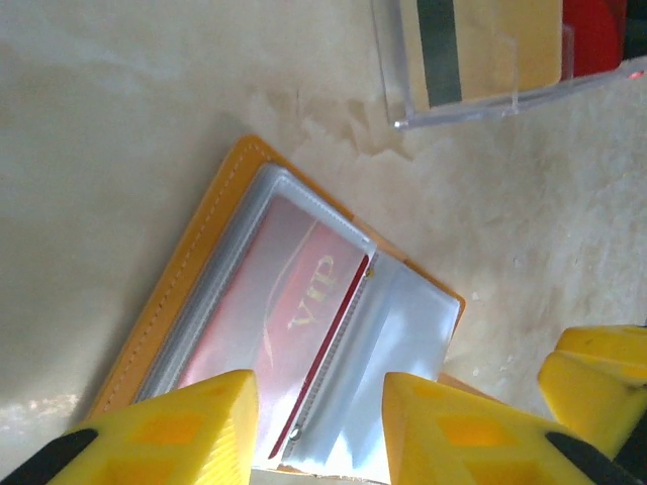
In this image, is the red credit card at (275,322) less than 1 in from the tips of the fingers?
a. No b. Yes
a
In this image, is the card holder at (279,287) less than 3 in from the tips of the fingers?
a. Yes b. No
a
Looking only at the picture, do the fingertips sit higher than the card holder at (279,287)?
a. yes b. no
b
